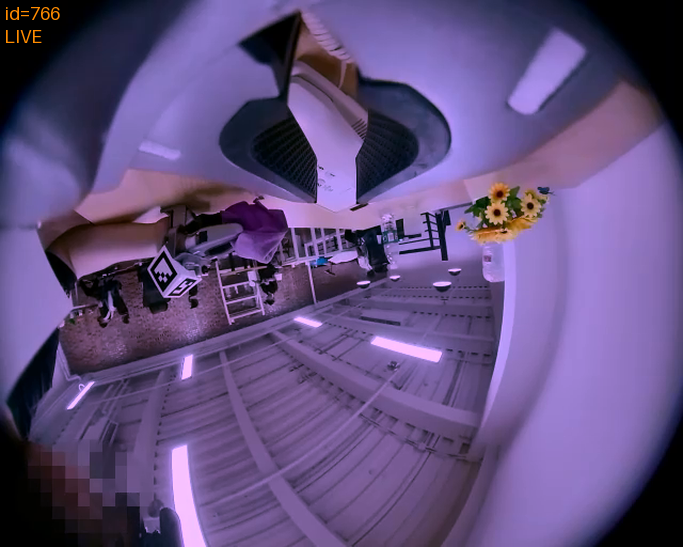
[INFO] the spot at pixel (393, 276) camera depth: 5.72 m.
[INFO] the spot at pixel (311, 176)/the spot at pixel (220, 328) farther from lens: The spot at pixel (220, 328).
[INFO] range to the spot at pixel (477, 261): 4.63 m.
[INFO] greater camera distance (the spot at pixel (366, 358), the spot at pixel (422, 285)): The spot at pixel (422, 285).
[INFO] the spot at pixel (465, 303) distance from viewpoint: 4.25 m.
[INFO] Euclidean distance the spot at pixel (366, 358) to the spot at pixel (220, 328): 4.03 m.
